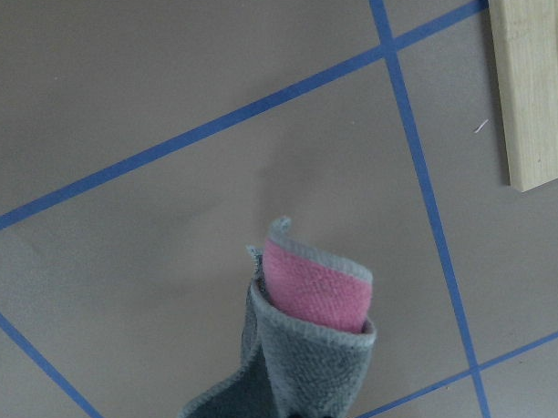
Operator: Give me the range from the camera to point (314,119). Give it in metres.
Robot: It's 0.341m away.
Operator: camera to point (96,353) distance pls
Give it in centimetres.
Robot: The depth is 40.4cm.
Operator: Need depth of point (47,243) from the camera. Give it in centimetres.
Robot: Around 35.0cm.
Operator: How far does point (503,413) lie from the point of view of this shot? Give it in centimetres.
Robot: Its depth is about 54.6cm.
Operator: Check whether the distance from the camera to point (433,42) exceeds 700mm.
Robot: No.
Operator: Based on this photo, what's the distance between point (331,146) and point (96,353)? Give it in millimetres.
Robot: Best guess: 295mm.
